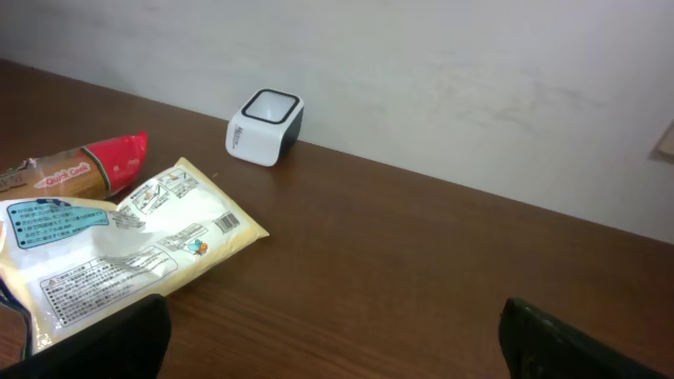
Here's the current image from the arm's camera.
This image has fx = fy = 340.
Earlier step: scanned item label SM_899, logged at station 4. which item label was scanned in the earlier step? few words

SM_899

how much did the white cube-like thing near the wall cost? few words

Can't tell from the photo.

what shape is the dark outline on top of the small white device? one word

Square

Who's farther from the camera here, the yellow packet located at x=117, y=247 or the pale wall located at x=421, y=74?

pale wall

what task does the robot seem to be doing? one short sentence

It seems to be picking up or sorting items on a brown tabletop.

